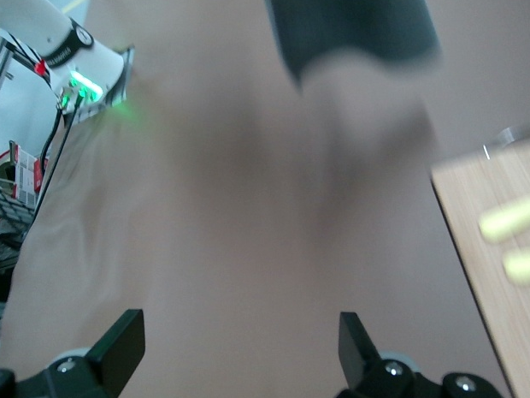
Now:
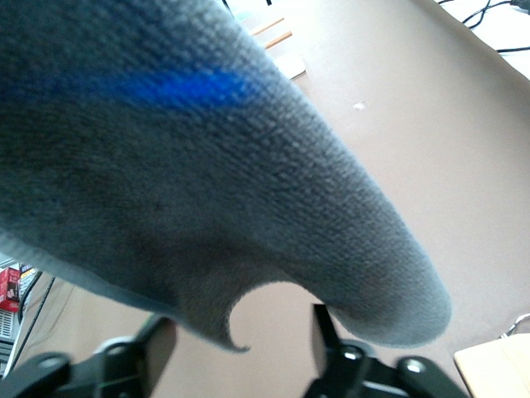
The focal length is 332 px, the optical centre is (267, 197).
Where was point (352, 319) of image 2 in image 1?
moved
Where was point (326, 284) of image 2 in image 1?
moved
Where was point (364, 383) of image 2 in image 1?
on the gripper
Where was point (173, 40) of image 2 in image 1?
out of view
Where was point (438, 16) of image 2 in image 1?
out of view
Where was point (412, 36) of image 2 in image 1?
out of view
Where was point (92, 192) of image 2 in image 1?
out of view
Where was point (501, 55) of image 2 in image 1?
out of view
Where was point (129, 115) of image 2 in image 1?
out of view
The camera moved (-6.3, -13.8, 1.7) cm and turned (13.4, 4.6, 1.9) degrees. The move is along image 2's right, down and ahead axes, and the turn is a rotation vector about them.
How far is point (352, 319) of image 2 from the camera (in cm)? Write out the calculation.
In image 1: it moved, so can't triangulate
Estimated depth ≈ 13.6 cm
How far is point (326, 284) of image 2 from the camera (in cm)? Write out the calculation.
In image 1: it moved, so can't triangulate
Estimated depth ≈ 12.1 cm
